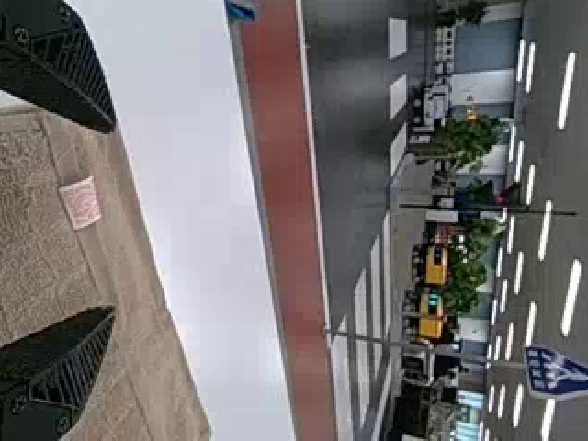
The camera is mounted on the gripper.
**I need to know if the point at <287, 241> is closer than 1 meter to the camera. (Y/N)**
N.

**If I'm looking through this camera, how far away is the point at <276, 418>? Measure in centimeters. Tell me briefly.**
Measured from the camera, the point at <276, 418> is 56.4 centimeters away.

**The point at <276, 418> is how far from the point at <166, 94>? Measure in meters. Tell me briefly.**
The point at <166, 94> and the point at <276, 418> sit about 0.464 meters from each other.

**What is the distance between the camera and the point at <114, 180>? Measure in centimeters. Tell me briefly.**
The range from the camera to the point at <114, 180> is 26.3 centimeters.

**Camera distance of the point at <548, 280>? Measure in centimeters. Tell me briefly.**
From the viewpoint of this photo, the point at <548, 280> is 751.9 centimeters away.

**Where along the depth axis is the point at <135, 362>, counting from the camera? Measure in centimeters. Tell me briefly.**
From the viewpoint of this photo, the point at <135, 362> is 29.3 centimeters away.

